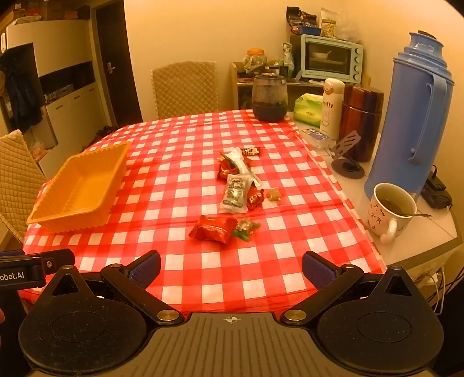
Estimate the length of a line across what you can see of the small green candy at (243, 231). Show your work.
Real size ≈ 3.3 cm
Endpoints: (240, 238), (250, 220)
Size in the image = √((250 - 240)² + (238 - 220)²) = 21 px
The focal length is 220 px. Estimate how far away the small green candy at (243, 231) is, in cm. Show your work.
Distance = focal length × real size / size in the image = 220 × 3.3 / 21 = 34.6 cm
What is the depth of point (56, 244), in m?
0.336
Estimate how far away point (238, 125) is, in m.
0.703
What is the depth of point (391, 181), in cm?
33.0
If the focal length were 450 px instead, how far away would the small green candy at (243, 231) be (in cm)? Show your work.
Distance = focal length × real size / size in the image = 450 × 3.3 / 21 = 70.7 cm
